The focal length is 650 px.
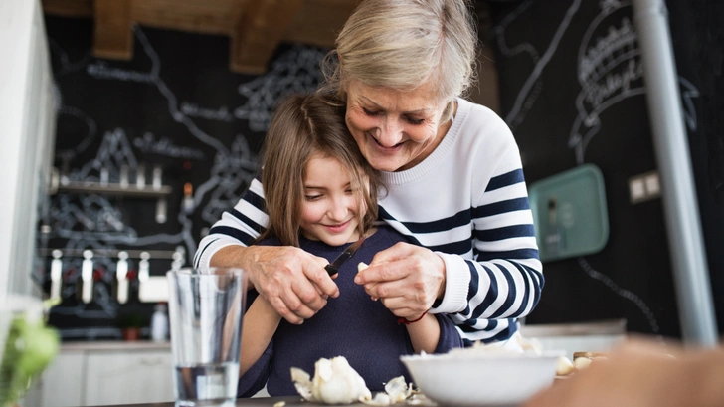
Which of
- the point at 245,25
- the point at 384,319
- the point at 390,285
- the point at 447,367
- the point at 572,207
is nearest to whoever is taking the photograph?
the point at 447,367

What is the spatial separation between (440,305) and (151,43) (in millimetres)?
3919

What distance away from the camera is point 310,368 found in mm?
916

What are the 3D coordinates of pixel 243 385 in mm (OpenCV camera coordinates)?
(-162, 248, 883)

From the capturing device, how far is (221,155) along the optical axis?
423 centimetres

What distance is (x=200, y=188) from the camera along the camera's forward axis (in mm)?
4148

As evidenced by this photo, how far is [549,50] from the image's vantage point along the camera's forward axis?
11.2ft

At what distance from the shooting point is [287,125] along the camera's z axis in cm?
109

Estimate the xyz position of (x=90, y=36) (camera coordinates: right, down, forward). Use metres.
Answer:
(-1.71, -1.06, 4.09)

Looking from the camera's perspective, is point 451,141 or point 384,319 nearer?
point 384,319

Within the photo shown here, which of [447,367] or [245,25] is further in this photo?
[245,25]

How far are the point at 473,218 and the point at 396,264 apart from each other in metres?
0.36

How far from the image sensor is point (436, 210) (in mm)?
1129

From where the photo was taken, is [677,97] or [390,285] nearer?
[390,285]

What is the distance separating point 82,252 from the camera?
12.4ft

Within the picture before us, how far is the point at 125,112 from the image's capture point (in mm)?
4078

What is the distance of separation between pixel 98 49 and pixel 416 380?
4.06m

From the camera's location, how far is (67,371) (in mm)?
3023

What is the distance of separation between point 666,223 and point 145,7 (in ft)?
10.7

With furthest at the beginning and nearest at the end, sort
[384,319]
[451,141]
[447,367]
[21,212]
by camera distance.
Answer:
[21,212] → [451,141] → [384,319] → [447,367]

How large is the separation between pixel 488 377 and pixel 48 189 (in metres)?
3.70

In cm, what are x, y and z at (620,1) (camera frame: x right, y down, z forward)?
(115, -90, 288)

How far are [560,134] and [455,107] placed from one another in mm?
2226
